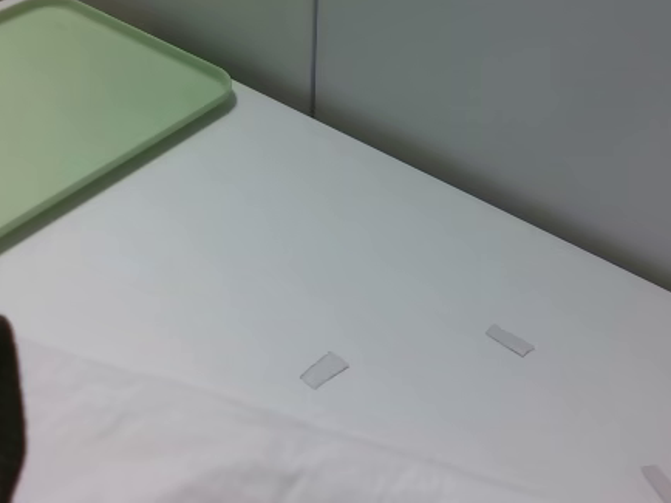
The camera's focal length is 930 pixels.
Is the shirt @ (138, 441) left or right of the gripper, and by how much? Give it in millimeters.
Estimate: 118 mm to the left.
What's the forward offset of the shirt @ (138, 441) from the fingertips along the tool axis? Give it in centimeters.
31.1 cm in the pointing direction.
